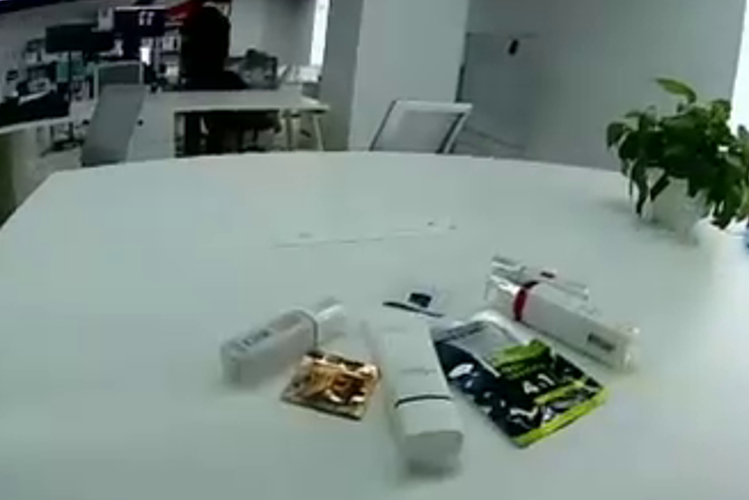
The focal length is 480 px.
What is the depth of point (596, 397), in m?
0.38
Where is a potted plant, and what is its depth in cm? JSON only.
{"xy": [683, 159], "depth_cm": 83.6}
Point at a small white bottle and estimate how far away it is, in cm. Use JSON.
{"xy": [271, 347], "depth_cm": 36.7}
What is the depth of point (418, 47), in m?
2.73
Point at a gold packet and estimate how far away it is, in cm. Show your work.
Pixel: (330, 386)
Endpoints: (294, 374), (372, 394)
Size in pixels = √((372 − 294)² + (394 − 374)²) = 81 px
Actual size ≈ 6.4 cm
Distance from the camera = focal length × actual size ÷ size in pixels = 480 × 6.4 ÷ 81 = 37.9 cm
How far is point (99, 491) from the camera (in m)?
0.25
